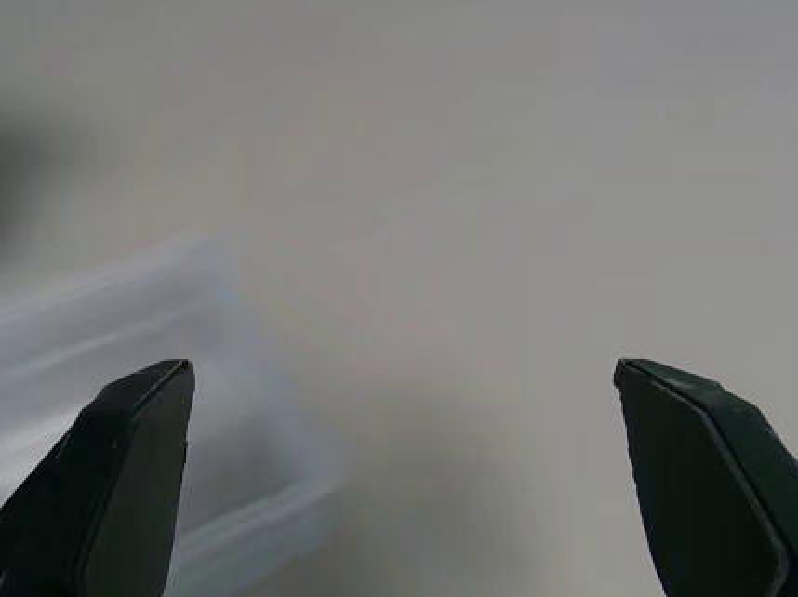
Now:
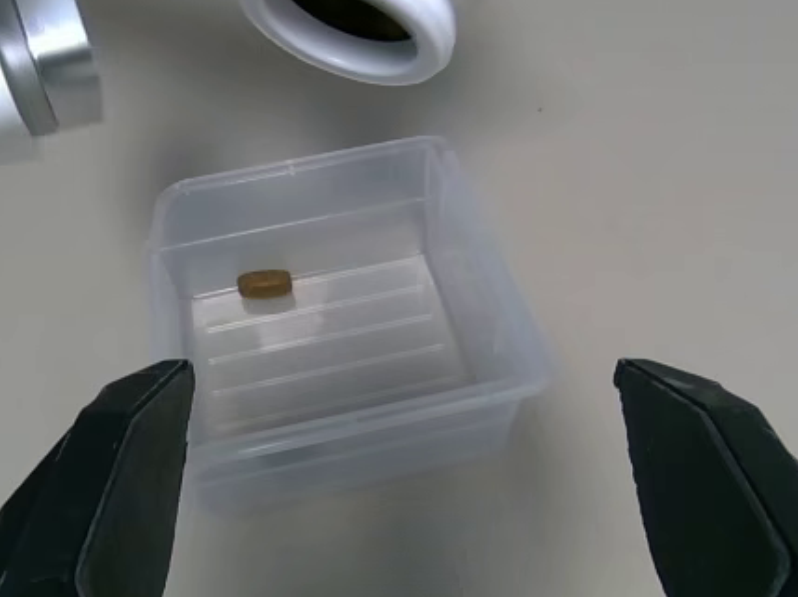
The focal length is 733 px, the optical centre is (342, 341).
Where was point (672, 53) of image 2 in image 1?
[427, 121]
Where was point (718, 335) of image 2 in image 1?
[511, 378]
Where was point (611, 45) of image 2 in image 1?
[371, 121]
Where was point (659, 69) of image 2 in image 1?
[418, 138]
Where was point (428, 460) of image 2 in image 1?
[254, 565]
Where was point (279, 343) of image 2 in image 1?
hidden
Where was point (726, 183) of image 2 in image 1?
[493, 234]
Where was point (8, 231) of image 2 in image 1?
out of view
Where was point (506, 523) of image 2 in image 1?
out of view
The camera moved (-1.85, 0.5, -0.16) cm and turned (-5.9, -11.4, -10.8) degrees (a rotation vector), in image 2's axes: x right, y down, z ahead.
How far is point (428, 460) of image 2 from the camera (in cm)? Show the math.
Match in image 1: (254, 565)
Lens distortion: small
Corrected for the turn = (254, 565) rotated by (5.9, 11.4, 10.8) degrees = (368, 477)
Shift in x = 368 − 428 = -60 px
Pixels from centre = 368 − 342 = 26 px
Depth = (focal length × move right − pixels from centre × move ahead) / shift = (733 × (-1.85) − 26 × (-0.16)) / (-60) = (-1356.05 − (-4.16)) / (-60) = -1351.89 / (-60) = 22.5 cm
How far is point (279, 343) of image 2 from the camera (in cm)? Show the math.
Match in image 1: hidden, so can't triangulate
Estimated depth ≈ 24.8 cm
